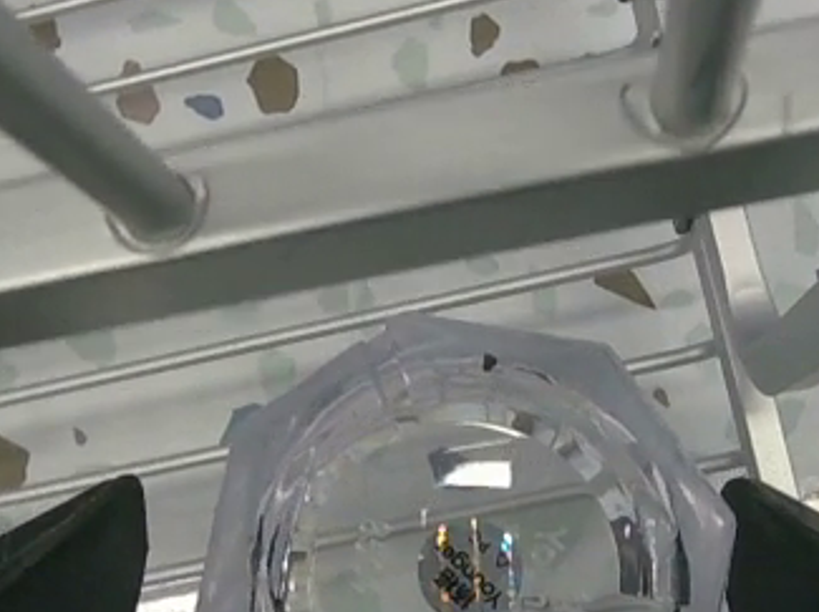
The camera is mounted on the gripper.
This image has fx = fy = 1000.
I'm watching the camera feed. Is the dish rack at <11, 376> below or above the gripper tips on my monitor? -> Above
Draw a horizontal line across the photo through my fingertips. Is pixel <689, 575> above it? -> No
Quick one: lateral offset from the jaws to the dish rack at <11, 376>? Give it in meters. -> Left 0.12 m
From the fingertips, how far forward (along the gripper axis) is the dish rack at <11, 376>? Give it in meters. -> 0.09 m
